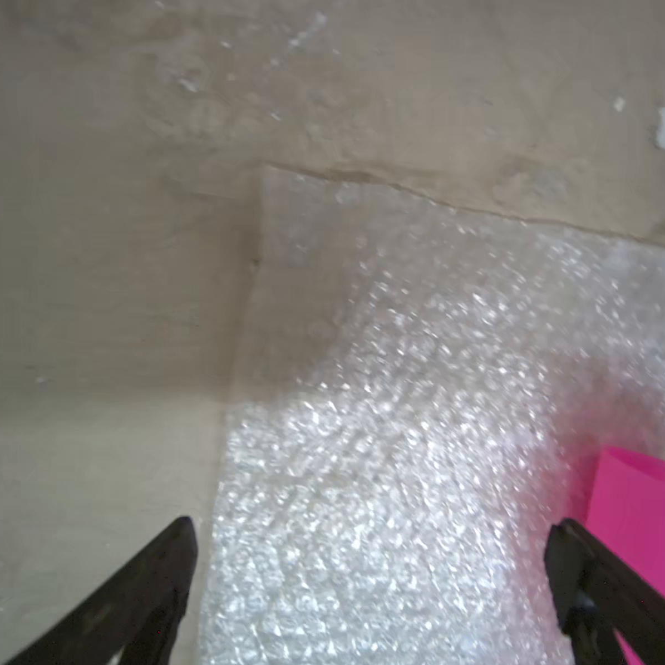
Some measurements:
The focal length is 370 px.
How far is the bubble wrap at column 457, row 346 in front of your fingers, counting only the gripper's forward direction? Roughly is fine.
Around 97 mm to go.
Which way, and how far, should the hand shift sideways to be centered on the bubble wrap at column 457, row 346? Roughly is fine.
Roughly 40 mm right.
